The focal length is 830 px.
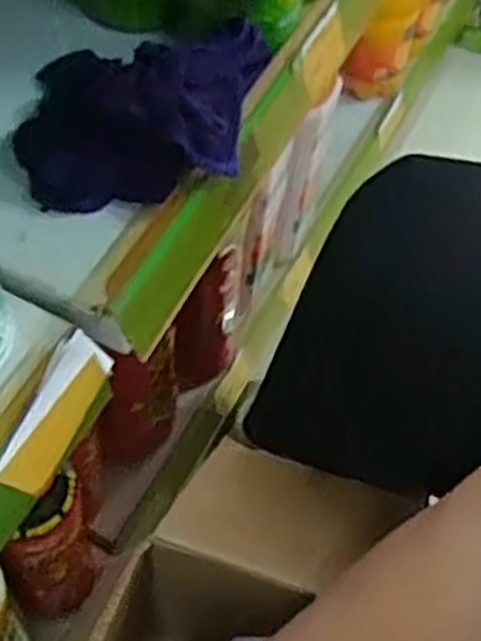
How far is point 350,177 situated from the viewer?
1083 millimetres

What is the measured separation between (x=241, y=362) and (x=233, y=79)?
1.271 feet

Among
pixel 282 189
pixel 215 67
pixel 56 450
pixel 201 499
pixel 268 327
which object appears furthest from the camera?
pixel 268 327

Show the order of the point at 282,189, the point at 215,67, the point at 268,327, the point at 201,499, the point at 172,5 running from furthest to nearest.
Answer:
the point at 268,327 → the point at 282,189 → the point at 201,499 → the point at 172,5 → the point at 215,67

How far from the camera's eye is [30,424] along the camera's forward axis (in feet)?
1.160

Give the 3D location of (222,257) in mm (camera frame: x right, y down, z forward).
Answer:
(-13, -46, 608)

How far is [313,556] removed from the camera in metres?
0.606

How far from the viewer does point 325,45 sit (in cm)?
53.9

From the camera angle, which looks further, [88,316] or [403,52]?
[403,52]

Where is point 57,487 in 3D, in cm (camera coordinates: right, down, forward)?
(-10.6, 9.7, 47.5)

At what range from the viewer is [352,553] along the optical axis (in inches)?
23.87

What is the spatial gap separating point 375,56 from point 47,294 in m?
0.652

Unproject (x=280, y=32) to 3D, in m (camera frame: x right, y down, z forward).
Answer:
(0.022, -0.163, 0.478)

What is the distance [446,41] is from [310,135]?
2.470ft

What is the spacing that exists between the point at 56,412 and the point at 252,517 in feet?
0.906

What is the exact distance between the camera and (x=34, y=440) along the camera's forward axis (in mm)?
358

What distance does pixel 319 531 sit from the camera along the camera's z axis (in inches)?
23.90

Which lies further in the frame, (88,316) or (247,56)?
(247,56)

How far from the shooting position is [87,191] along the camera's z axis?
0.417m

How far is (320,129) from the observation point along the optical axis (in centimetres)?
67.6

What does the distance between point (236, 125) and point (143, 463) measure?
1.150 feet

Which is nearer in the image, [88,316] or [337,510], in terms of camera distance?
[88,316]

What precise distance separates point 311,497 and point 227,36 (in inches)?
13.02
